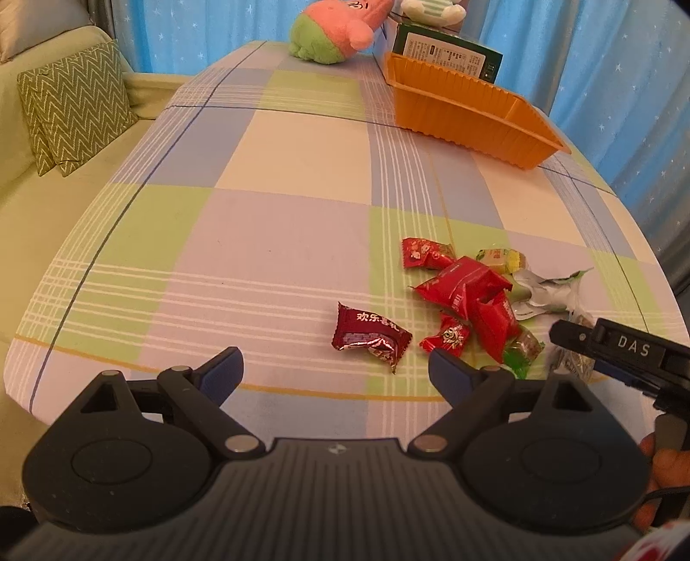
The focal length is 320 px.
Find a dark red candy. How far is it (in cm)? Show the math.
Location: (420, 252)
Endpoints: (402, 252), (454, 255)
Size in the image = √((454 − 402)² + (255 − 252)²) = 52 px
Real size ≈ 4.2 cm
Depth = focal length × real size / size in the image = 320 × 4.2 / 52 = 25.8 cm
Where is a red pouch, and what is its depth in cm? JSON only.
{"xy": [465, 283], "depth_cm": 20.4}
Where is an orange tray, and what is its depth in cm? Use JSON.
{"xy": [439, 102], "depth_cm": 32.5}
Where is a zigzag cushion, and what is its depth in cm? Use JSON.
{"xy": [82, 131], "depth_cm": 70.9}
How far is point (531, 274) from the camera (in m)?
0.234
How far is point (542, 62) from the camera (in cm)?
59.4
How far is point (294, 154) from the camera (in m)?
0.320
